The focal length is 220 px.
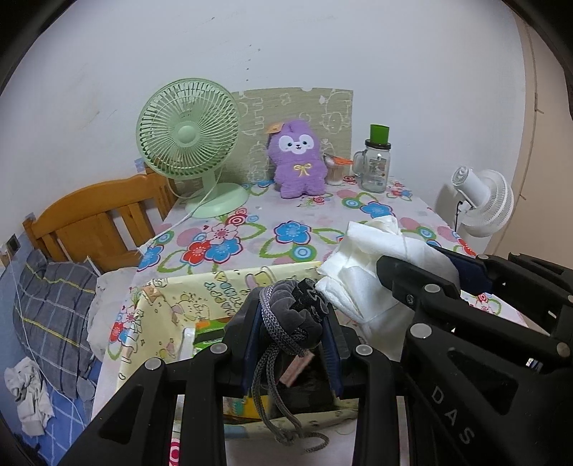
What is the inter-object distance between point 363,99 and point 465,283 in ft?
2.170

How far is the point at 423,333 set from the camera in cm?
5.5

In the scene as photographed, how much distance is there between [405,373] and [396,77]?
78.6cm

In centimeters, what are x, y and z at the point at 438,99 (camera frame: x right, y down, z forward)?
(54.2, -54.6, 51.6)

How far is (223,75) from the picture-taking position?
1.449 feet

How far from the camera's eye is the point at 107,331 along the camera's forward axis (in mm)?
334

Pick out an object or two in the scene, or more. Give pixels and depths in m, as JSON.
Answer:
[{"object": "purple plush toy", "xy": [299, 161], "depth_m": 0.520}, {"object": "white pouch", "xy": [372, 258], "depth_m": 0.121}, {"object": "green desk fan", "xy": [190, 143], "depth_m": 0.353}, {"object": "green lid", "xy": [379, 134], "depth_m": 0.480}, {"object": "grey velvet drawstring pouch", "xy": [292, 312], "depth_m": 0.103}, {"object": "yellow cartoon-print fabric box", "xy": [186, 298], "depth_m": 0.226}]

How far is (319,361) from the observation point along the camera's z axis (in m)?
0.196

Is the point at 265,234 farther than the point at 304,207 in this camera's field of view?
No

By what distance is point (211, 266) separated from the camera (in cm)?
37.3

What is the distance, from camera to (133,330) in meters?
0.160

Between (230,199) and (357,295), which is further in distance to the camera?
(230,199)

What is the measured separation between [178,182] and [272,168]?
11.99 inches

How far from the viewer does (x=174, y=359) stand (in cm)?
20.4

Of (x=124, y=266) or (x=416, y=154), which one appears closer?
(x=416, y=154)

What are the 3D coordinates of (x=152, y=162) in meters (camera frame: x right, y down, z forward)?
(-0.283, -0.183, 0.369)

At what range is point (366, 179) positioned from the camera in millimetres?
558

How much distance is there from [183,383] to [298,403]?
0.466 ft
